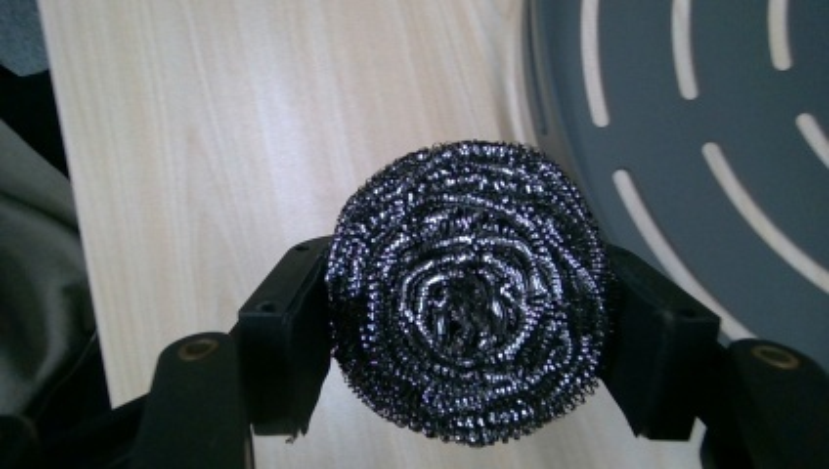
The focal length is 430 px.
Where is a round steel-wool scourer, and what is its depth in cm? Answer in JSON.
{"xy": [470, 278], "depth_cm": 6.6}
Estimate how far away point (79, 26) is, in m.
0.224
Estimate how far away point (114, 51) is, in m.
0.221
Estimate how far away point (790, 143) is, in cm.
18.4
